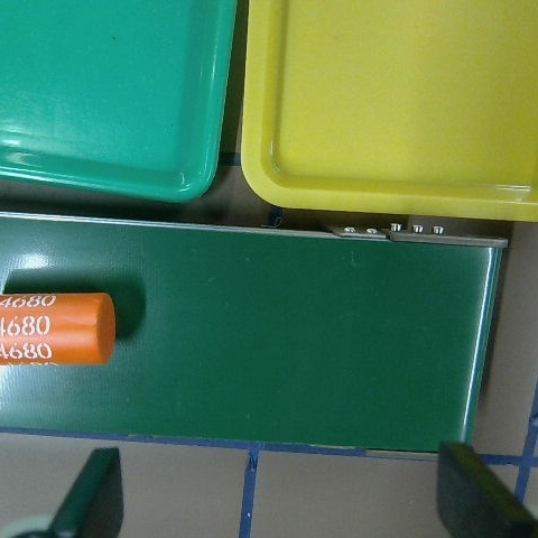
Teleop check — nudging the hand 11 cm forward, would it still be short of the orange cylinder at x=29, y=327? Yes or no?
yes
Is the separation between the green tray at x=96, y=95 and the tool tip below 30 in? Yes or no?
yes
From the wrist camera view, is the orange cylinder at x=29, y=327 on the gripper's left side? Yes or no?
yes
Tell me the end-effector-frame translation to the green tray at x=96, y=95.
left 11.9 cm / up 16.7 cm / forward 24.6 cm
